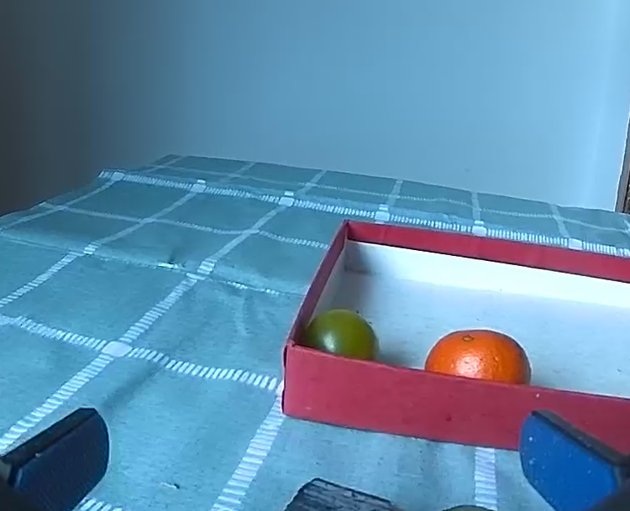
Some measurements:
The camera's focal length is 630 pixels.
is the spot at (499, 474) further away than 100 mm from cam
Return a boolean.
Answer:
True
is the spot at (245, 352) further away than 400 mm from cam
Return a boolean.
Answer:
False
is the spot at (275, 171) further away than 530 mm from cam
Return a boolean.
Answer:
True
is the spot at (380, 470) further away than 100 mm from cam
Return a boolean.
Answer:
True
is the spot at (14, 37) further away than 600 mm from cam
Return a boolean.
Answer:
True
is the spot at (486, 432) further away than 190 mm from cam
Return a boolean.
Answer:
True
